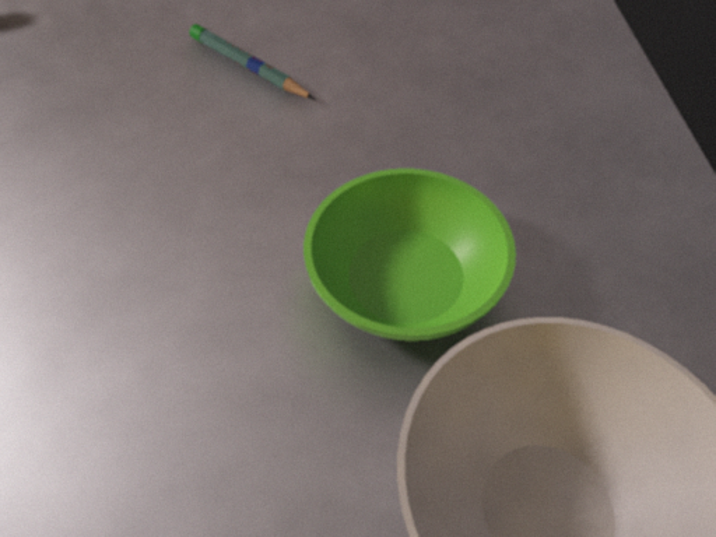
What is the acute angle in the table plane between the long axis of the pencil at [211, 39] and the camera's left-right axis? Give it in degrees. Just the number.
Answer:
41
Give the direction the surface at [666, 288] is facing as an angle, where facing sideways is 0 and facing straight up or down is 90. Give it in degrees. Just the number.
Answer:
90
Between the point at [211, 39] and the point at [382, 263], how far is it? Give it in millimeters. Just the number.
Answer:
194
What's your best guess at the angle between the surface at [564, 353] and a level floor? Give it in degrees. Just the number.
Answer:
56
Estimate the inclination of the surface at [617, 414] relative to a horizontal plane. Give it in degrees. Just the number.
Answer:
52
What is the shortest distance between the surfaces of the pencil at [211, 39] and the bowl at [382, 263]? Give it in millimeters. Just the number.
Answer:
85
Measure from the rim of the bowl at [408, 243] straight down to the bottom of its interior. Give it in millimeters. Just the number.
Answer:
22
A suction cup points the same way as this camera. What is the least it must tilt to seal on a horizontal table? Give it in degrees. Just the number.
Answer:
36
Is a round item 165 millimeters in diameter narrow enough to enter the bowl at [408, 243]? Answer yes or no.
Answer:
no
